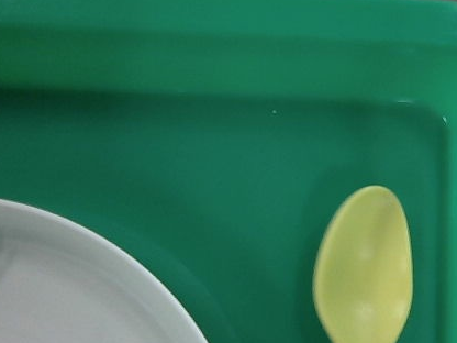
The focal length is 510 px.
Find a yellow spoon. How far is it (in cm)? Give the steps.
Pixel: (363, 278)
Endpoints: (320, 318), (405, 318)
Span in the image = 405 - 320 = 85 px
Actual span ≈ 2.8 cm
Distance = focal length × actual span / span in the image = 510 × 2.8 / 85 = 16.8 cm
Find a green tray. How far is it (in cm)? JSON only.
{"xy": [202, 124], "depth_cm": 17.8}
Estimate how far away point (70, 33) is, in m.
0.15
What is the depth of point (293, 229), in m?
0.17
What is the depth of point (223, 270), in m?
0.17
